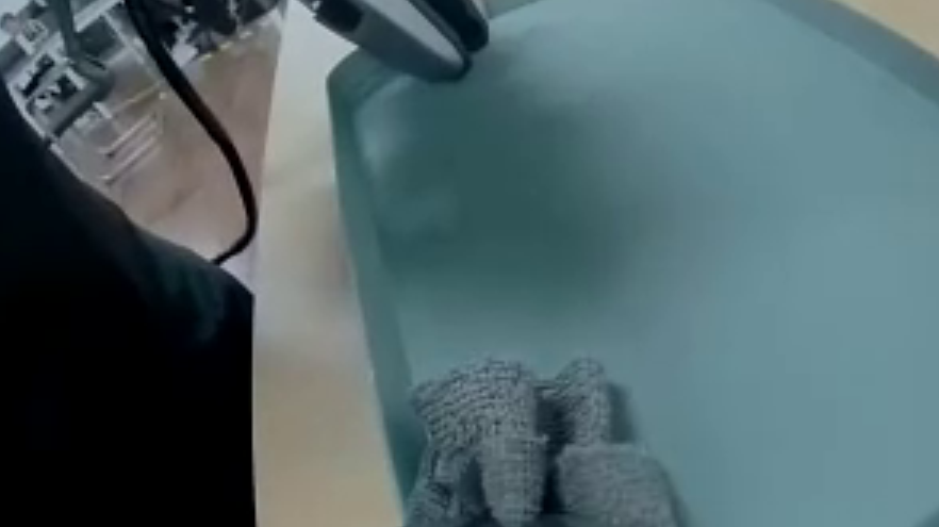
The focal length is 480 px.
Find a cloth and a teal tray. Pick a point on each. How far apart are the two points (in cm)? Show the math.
Cloth: at (519, 448), depth ≈ 10.2 cm
Teal tray: at (873, 324), depth ≈ 12.1 cm
Offset in the image plane ≈ 10.5 cm
Depth offset = 12.1 - 10.2 = 1.9 cm
Straight-line distance = √(offset in the image plane² + depth offset²) = √(10.5² + 1.9²) = 10.7 cm
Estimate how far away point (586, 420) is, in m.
0.12
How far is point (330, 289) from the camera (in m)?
0.18
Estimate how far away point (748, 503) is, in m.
0.11
